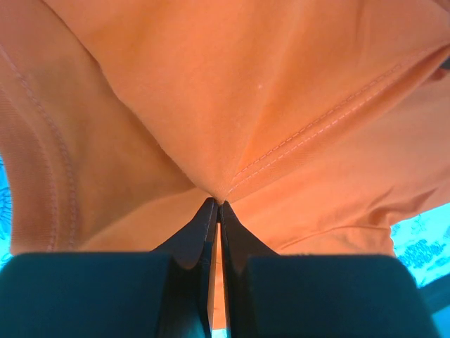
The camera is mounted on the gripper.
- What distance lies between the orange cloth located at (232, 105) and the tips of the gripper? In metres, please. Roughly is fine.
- 0.05 metres.
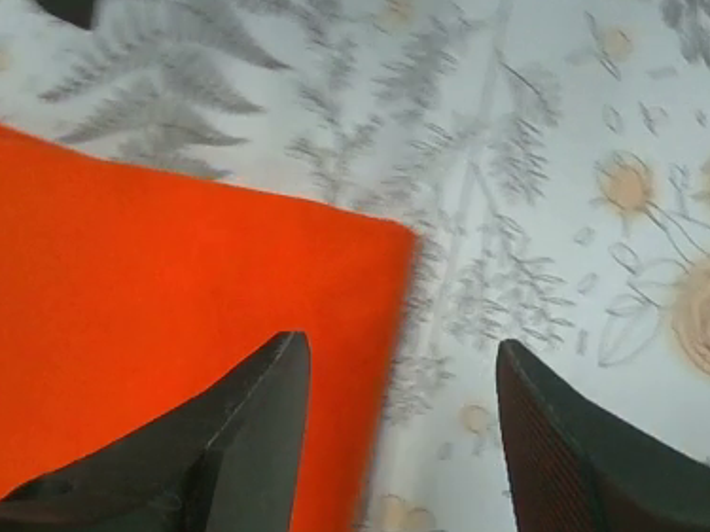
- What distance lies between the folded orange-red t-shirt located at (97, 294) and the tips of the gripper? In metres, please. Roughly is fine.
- 0.14 metres.
